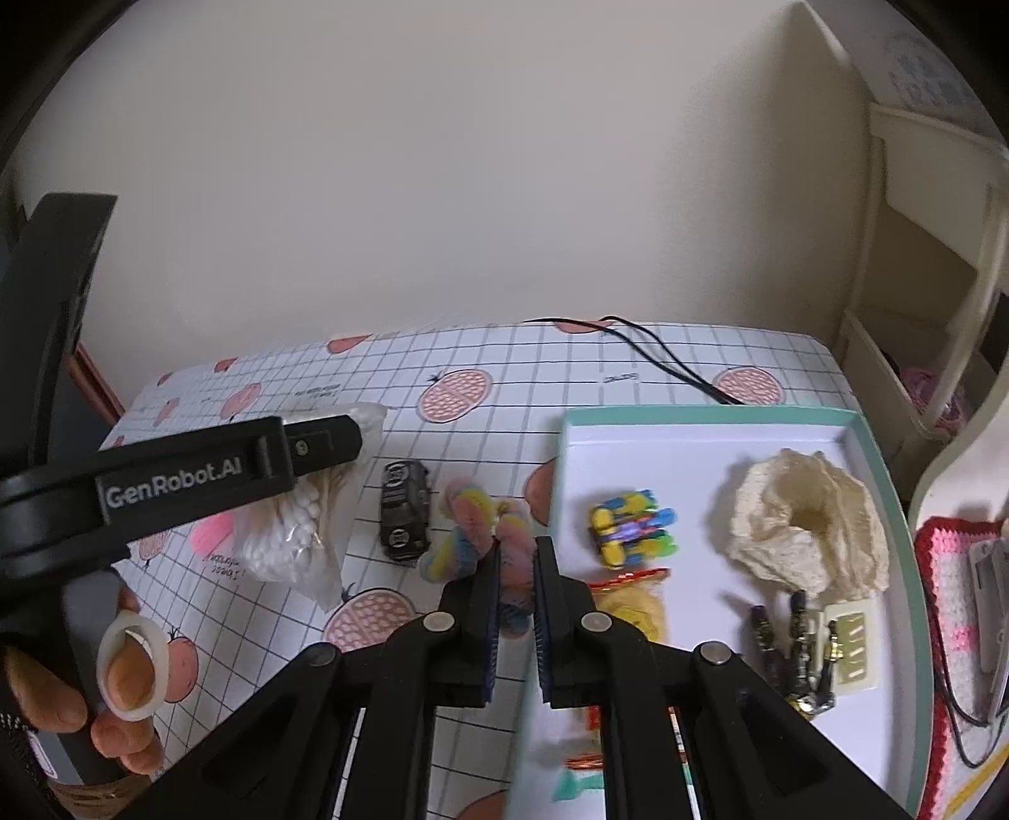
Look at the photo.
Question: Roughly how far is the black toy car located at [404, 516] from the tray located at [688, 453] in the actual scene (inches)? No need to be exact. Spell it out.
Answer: seven inches

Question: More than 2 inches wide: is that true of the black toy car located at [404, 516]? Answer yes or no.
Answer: no

